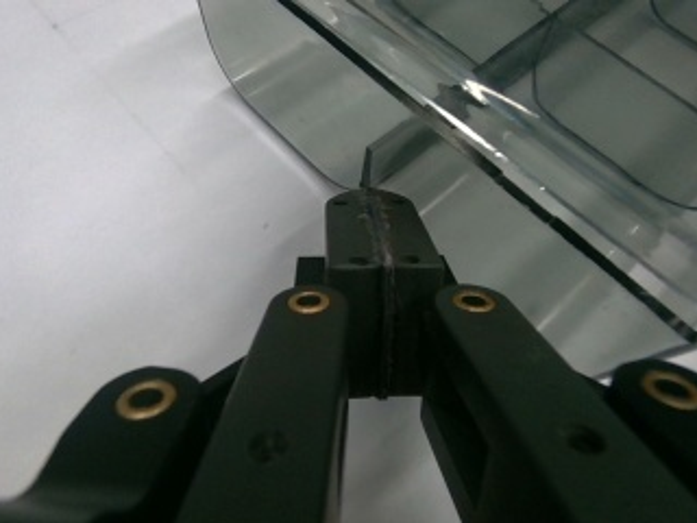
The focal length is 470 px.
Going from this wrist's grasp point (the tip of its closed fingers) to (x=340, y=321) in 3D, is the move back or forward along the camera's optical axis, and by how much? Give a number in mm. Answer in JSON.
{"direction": "back", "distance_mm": 35}

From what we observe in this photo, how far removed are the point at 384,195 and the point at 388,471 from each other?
60 millimetres

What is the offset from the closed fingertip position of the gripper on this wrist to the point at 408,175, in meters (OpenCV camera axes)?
(0.012, -0.017, 0.011)

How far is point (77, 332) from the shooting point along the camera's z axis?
103 millimetres

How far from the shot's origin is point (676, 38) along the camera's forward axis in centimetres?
15.6

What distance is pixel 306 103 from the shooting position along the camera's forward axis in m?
0.133

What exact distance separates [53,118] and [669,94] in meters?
0.181

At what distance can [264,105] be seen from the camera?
13.2cm

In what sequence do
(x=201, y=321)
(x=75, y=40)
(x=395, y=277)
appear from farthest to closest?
(x=75, y=40) → (x=201, y=321) → (x=395, y=277)

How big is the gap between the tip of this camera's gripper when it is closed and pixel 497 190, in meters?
0.038

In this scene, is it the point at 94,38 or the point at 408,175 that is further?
the point at 94,38

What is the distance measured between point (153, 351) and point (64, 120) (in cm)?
7.2

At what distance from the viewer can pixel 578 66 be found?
145 mm

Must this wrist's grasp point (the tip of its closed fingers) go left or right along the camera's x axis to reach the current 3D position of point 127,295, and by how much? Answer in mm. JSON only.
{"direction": "left", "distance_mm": 54}

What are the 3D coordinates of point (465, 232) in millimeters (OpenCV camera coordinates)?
(27, -7, 111)

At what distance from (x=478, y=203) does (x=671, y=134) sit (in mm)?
72

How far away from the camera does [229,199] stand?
4.71 inches

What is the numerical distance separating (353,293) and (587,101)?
0.106 meters

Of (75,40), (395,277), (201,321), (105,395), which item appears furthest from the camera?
(75,40)

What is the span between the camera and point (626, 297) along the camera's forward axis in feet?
0.351

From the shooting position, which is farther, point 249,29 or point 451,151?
point 249,29

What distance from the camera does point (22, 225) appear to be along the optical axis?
11.3 centimetres

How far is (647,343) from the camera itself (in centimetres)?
10.3

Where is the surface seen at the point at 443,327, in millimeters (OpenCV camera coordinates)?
(15, 10, 73)

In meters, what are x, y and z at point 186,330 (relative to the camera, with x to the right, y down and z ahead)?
(-0.036, 0.015, 0.105)

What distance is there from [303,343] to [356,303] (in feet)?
0.061

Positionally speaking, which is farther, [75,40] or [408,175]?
[75,40]
